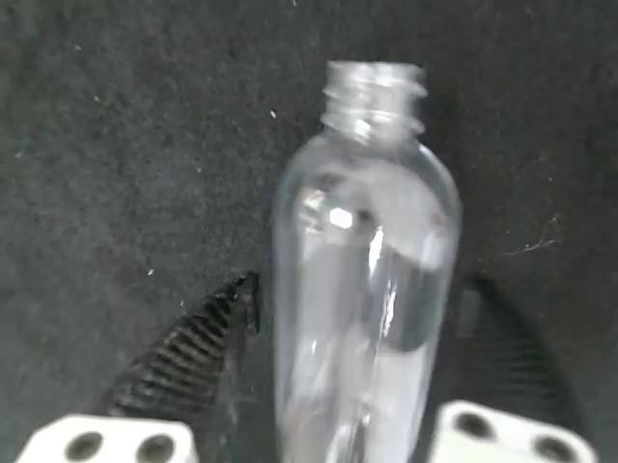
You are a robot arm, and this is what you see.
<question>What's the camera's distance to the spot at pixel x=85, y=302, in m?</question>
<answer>~0.140 m</answer>
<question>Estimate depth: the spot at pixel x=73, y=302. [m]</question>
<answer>~0.140 m</answer>
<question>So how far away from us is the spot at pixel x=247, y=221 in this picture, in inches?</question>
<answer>~5.0 in</answer>
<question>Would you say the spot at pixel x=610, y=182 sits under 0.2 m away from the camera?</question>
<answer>yes</answer>
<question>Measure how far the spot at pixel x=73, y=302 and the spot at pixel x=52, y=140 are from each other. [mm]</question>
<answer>~52 mm</answer>
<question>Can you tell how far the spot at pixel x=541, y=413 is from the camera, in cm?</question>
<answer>~8.0 cm</answer>
